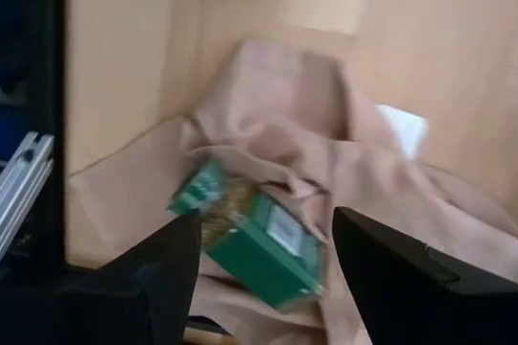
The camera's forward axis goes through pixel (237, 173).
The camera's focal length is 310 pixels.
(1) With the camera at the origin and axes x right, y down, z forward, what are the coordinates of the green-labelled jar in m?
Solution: 0.010, 0.037, 0.180
